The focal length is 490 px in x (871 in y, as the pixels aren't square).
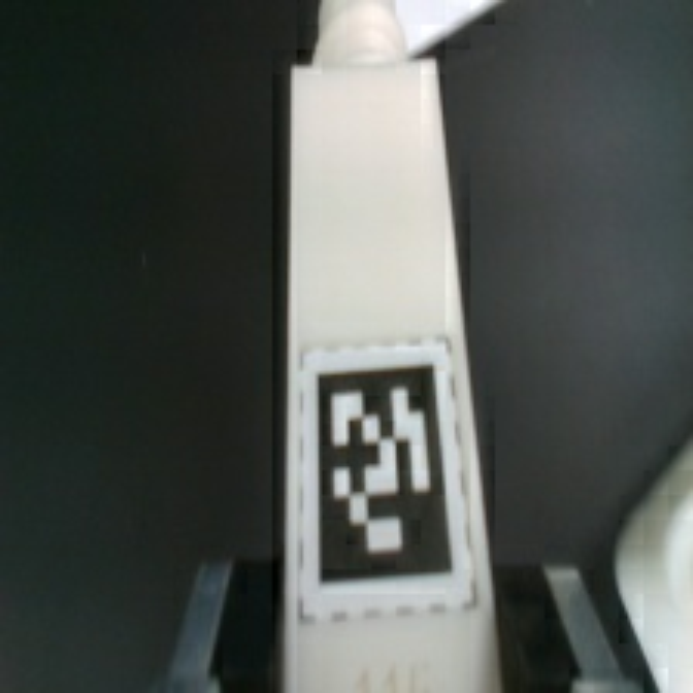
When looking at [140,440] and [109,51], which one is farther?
[109,51]

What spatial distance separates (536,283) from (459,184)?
40 mm

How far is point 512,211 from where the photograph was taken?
0.690 feet

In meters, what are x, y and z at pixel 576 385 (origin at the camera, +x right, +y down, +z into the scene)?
(0.091, 0.010, 0.199)

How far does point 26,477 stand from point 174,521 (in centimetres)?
6.0

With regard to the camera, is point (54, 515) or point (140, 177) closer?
point (54, 515)

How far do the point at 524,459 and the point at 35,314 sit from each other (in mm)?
202

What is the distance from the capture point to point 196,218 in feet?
0.688

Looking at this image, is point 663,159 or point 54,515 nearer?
point 54,515

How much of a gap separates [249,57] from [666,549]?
205 mm

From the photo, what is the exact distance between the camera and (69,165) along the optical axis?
213 millimetres

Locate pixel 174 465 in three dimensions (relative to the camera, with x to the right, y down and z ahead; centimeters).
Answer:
(-7.0, 2.8, 19.3)

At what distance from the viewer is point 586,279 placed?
0.205 metres

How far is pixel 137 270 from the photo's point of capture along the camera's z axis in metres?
0.206

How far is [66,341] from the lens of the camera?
20.1 centimetres

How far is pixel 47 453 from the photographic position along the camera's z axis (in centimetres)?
19.4

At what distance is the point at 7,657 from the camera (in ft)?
0.598

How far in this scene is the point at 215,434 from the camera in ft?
0.641

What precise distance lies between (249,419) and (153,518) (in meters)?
0.042

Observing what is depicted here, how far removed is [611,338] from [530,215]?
0.141 ft

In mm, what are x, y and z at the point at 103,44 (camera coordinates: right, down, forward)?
(-112, -76, 223)
